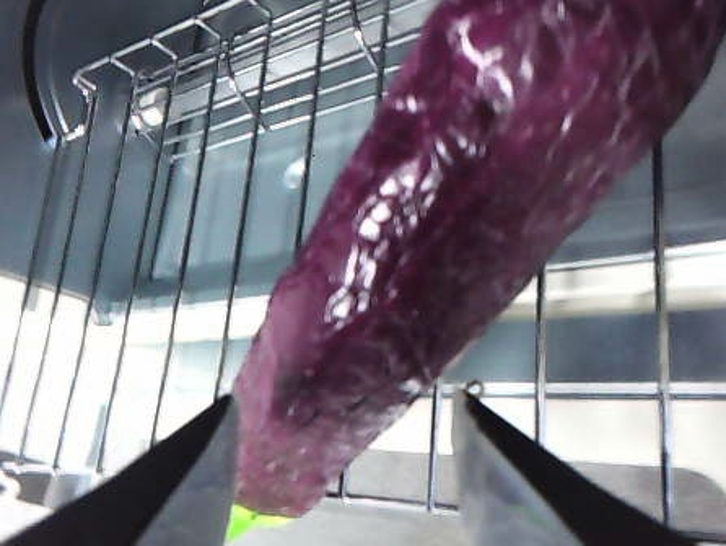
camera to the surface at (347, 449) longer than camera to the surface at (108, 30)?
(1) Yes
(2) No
(2) No
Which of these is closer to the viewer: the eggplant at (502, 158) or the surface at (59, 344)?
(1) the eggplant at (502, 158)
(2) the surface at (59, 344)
(1) the eggplant at (502, 158)
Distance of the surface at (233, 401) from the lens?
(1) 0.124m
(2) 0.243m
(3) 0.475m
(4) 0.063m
(1) 0.124m
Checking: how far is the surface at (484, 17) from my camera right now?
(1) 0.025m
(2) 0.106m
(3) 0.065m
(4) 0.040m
(2) 0.106m
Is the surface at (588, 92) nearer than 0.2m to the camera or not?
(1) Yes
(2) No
(1) Yes
